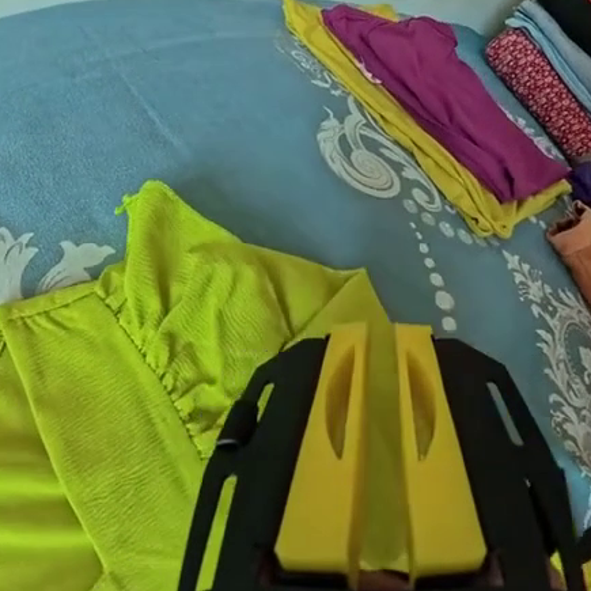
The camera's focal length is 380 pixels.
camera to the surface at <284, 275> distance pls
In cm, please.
25cm.
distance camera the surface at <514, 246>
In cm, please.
The depth is 41cm.
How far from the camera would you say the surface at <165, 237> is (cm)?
Looks like 21cm.
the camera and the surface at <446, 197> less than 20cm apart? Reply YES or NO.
NO.
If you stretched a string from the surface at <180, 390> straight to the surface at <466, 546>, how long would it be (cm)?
Somewhere around 17cm.
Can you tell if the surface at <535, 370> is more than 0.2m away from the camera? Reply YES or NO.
YES.
